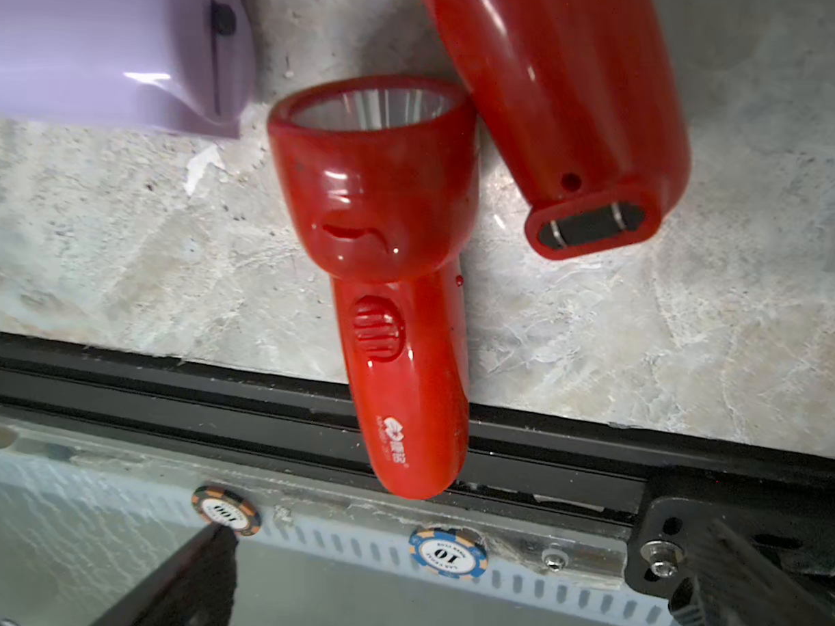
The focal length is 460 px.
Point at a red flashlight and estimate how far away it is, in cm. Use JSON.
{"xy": [376, 160], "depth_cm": 9.1}
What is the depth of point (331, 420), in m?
0.204
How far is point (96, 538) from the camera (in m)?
0.325
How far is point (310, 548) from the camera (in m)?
0.263
